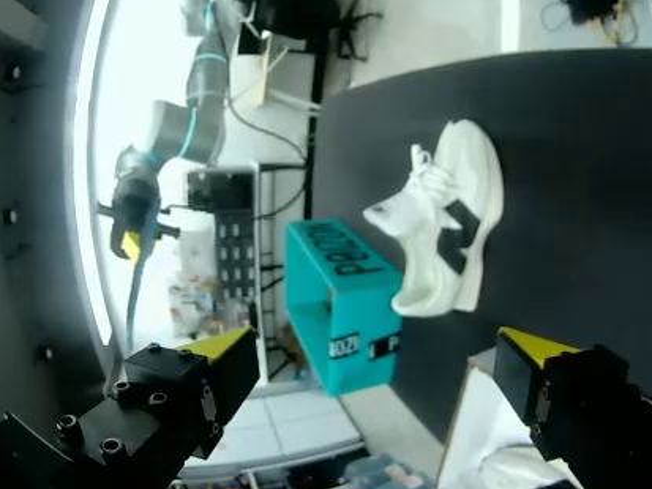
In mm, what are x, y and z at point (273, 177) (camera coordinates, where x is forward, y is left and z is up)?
(3348, 543, 674)

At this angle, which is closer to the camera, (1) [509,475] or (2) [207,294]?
(1) [509,475]

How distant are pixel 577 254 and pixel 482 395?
0.218 meters

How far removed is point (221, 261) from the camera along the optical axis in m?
3.085

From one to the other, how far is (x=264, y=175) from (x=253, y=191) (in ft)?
1.243

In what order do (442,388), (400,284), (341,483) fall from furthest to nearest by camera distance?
1. (341,483)
2. (400,284)
3. (442,388)

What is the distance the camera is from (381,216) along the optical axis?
415mm

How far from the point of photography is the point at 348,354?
656 mm

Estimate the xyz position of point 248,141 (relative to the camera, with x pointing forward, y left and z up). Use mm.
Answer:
(3136, 788, 997)

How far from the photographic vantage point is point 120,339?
338.4 cm

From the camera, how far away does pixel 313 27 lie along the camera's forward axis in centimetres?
209.3

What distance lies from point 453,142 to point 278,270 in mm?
3416

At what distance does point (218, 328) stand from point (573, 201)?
12.777 ft

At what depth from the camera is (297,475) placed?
257.0cm

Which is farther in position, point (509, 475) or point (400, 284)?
point (400, 284)

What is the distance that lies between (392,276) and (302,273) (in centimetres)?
41.3

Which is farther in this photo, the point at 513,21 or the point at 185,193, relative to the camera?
the point at 185,193

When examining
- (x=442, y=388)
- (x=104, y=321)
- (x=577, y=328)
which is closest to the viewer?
(x=577, y=328)

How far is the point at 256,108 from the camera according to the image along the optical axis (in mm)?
3059

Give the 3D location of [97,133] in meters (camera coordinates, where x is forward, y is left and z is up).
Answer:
(2.626, 2.342, 0.997)

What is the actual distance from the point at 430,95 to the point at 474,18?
117.2cm

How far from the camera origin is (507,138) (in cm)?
38.0

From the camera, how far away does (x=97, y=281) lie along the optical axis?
294.2 centimetres
